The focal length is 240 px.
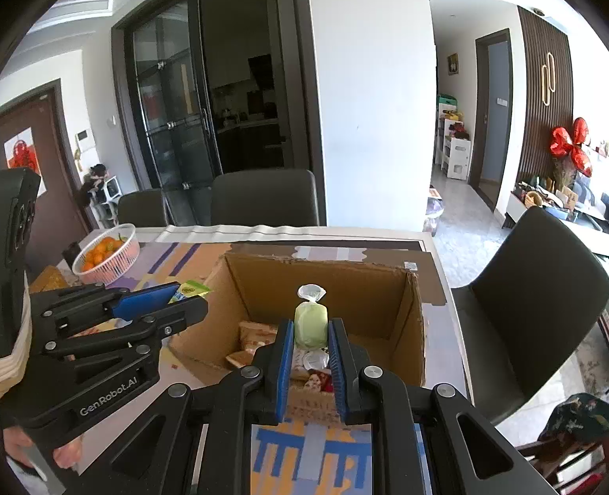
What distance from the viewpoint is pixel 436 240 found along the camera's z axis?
69.28 inches

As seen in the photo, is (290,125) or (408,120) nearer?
(408,120)

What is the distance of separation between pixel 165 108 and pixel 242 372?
1.954 metres

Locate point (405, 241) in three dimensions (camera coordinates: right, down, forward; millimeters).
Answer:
(242, -17, 550)

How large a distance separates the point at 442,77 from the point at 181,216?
4.624 m

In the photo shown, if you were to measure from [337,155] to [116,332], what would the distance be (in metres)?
1.297

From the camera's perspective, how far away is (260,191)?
74.9cm

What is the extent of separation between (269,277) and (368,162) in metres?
1.115

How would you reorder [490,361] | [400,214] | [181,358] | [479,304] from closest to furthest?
1. [181,358]
2. [490,361]
3. [479,304]
4. [400,214]

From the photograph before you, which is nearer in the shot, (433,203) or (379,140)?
(379,140)

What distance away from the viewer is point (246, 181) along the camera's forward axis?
29.76 inches

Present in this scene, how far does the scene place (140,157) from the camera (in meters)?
1.581

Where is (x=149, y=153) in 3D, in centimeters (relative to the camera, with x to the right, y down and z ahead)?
(-126.7, -77.9, 158.1)

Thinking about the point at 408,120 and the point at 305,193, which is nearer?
the point at 305,193

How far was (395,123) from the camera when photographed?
1.063 meters

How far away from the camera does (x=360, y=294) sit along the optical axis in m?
0.283

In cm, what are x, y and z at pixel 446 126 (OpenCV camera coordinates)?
(205.2, -180.8, 280.3)

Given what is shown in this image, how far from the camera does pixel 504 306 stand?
494 mm

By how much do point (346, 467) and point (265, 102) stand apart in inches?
153.25

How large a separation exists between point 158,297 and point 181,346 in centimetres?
9.1

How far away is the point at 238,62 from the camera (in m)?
2.688

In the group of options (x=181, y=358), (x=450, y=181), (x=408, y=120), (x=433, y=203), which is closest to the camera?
(x=181, y=358)

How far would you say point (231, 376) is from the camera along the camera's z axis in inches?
2.80
